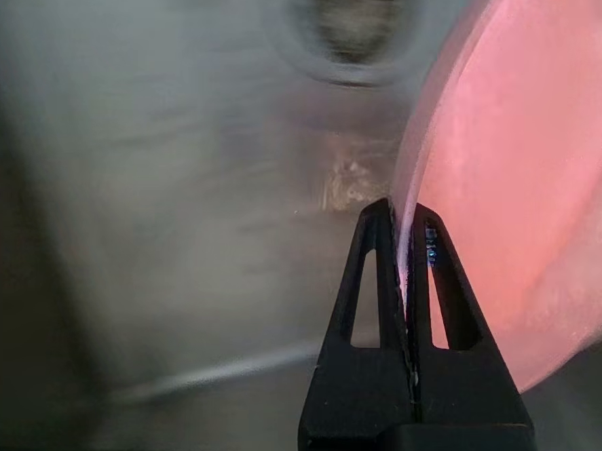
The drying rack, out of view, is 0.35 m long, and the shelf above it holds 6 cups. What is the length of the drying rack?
The drying rack is 0.35 m long.
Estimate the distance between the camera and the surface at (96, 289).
roughly 34.6 centimeters
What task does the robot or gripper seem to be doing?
Handling a dish at a sink
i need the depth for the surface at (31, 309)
roughly 30.2 centimeters
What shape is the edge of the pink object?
The edge of the pink object is a smooth curve.
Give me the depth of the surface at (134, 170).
roughly 33.2 centimeters
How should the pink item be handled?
Grip its rim firmly but gently
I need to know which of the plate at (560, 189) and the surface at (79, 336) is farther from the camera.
the surface at (79, 336)
